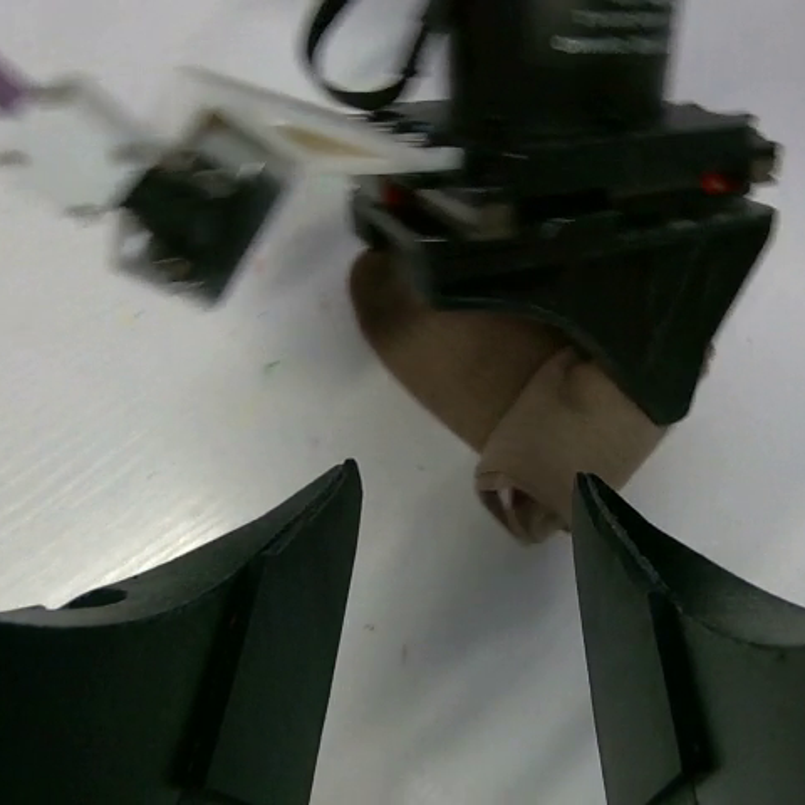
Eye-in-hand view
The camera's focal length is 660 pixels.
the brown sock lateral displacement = 8 mm right.
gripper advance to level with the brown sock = 76 mm.
